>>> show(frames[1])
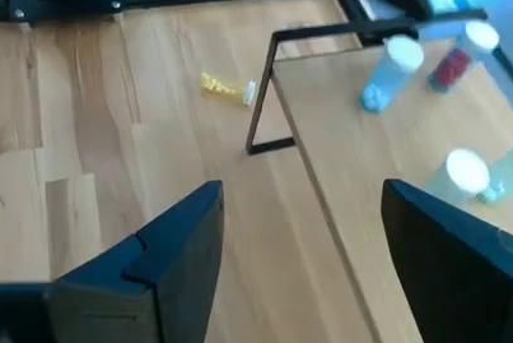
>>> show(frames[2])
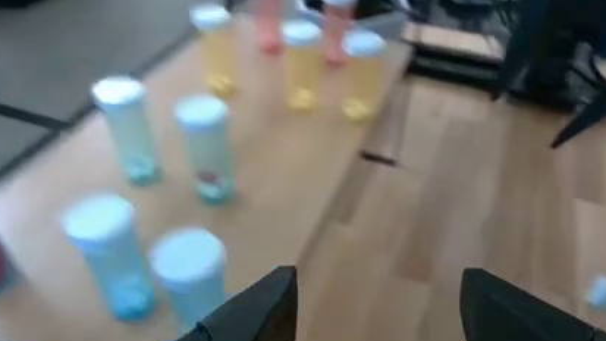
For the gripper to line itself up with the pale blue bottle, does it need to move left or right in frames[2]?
left
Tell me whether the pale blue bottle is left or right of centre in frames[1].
right
